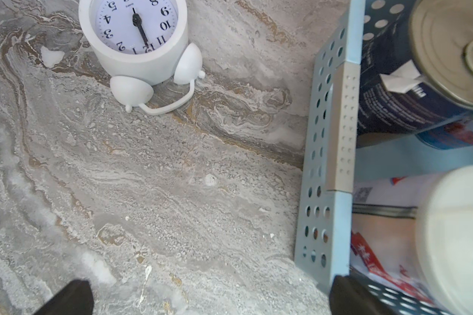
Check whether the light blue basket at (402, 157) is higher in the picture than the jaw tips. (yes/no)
yes
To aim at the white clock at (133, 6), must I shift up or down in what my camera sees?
up
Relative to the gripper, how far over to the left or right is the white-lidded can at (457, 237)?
right by 4.1in
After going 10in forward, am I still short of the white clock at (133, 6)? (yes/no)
no
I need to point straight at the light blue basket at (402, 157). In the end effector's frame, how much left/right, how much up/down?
right by 7.2in / down by 1.3in
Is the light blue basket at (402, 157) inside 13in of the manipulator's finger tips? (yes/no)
yes
